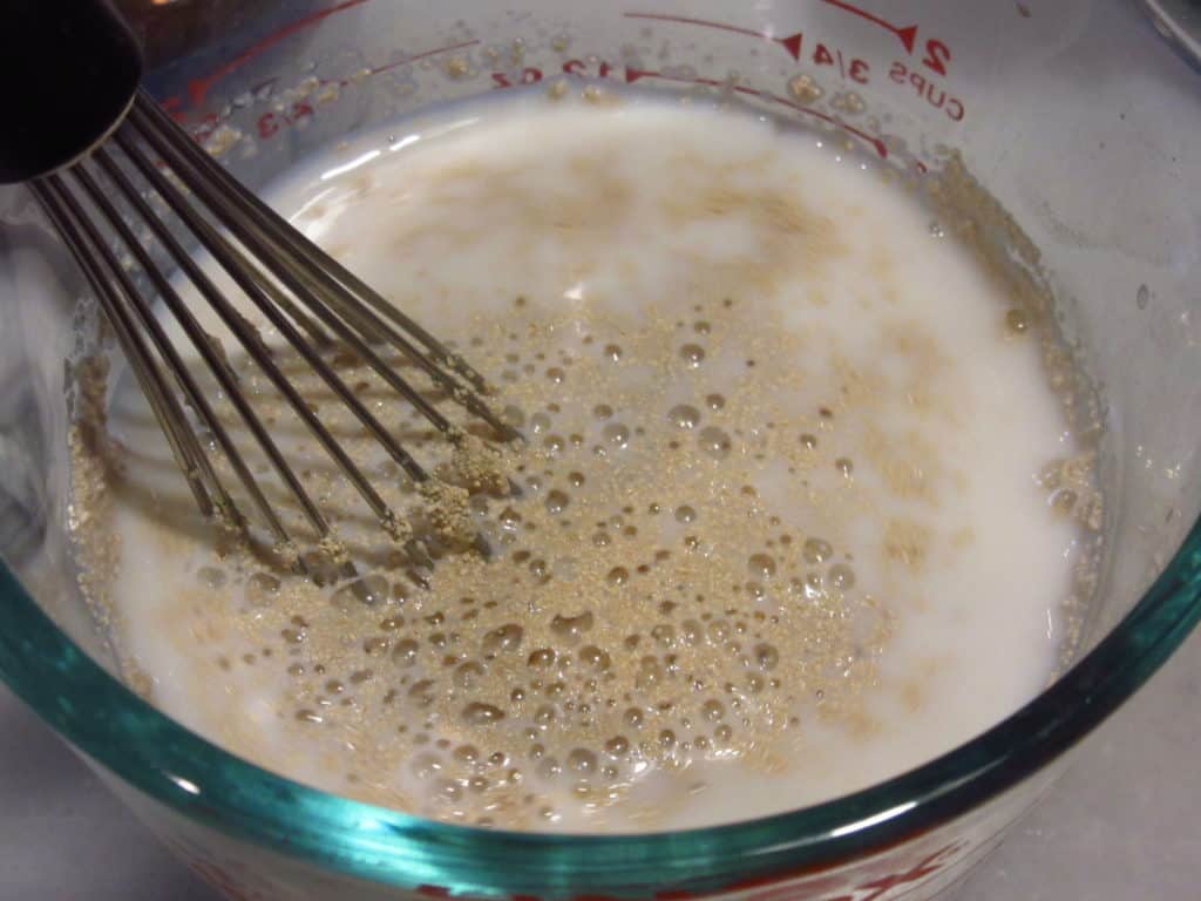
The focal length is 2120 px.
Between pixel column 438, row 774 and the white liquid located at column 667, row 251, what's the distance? That's roughly 67 mm.
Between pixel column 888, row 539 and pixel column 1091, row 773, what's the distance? That's roughly 30 mm.
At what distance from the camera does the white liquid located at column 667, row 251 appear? The depth is 228 mm.
